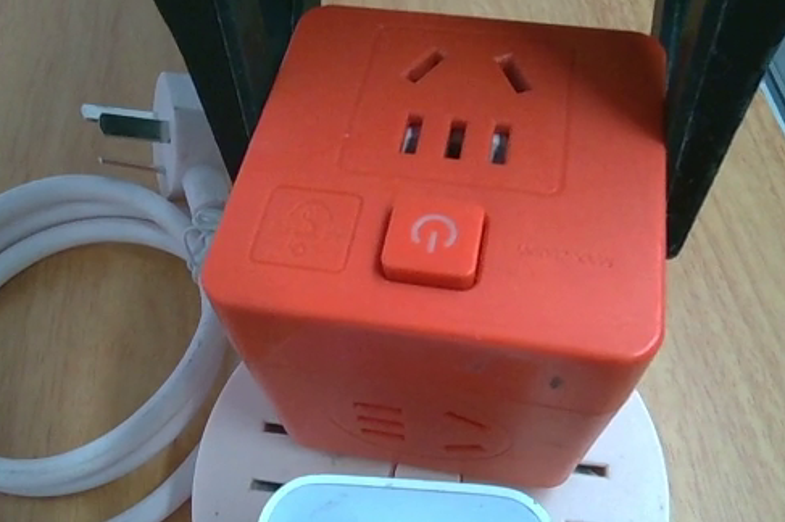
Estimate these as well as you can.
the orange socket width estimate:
2.2 in
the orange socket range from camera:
3.0 in
